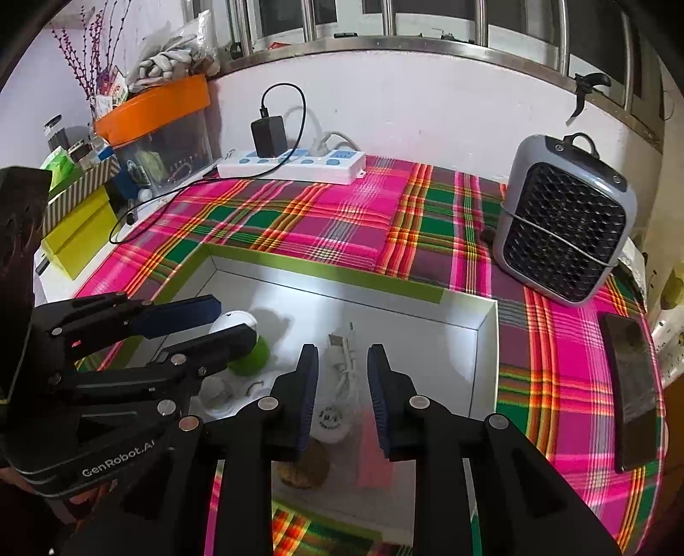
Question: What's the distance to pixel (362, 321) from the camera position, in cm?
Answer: 19.0 centimeters

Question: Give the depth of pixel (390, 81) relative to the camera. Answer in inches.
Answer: 12.2 inches

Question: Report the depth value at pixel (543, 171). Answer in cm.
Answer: 13.5 centimeters

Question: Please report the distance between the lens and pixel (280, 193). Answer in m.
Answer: 0.342 meters

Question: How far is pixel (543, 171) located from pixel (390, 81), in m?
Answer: 0.303 meters

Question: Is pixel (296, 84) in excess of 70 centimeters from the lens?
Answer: No

